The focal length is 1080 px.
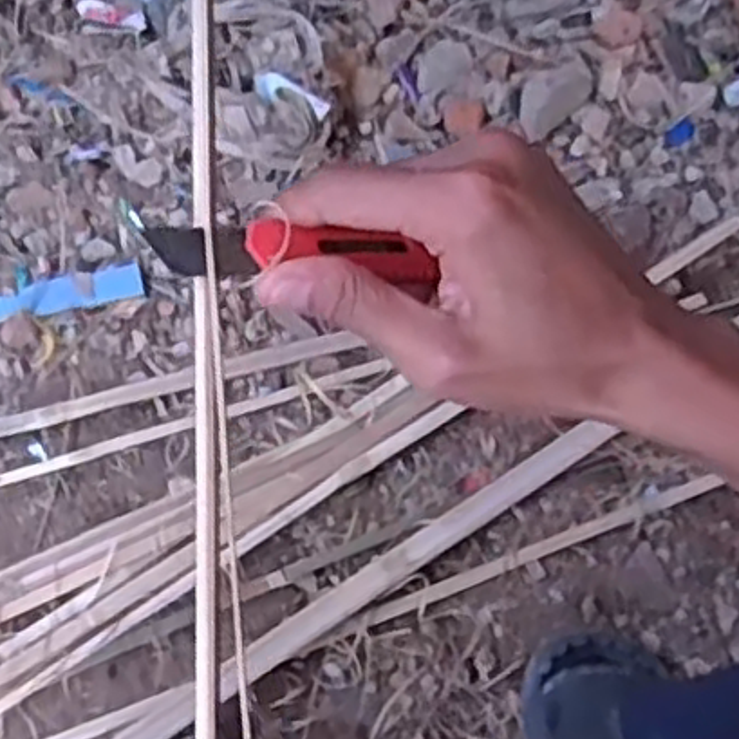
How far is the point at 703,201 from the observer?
46.41 inches

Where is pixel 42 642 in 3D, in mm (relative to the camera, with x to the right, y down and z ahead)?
(-289, 242, 917)

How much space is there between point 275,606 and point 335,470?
135 mm

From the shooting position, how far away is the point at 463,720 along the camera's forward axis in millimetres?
917

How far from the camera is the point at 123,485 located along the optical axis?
3.351ft

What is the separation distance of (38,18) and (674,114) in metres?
0.722

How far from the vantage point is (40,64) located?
1.184 m

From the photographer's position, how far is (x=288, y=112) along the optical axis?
1.148m

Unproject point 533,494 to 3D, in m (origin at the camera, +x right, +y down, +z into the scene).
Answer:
(0.148, 0.115, 1.008)

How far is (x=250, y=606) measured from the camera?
94.1 centimetres

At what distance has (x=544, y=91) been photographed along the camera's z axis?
3.933ft

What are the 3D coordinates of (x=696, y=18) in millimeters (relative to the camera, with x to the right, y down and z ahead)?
(363, -394, 1284)

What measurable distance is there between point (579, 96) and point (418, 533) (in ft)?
1.780

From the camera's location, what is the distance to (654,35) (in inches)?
49.79

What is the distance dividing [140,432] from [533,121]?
545mm

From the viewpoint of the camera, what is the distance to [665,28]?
4.170ft

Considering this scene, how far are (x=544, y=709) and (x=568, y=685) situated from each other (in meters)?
0.030

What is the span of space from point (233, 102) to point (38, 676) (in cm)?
61.8
